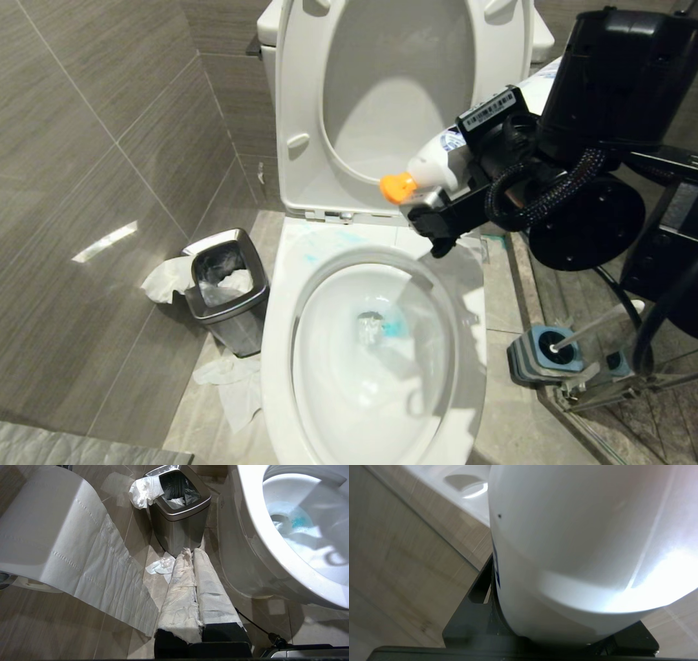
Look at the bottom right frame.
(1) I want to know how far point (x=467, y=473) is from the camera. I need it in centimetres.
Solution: Around 23.5 cm.
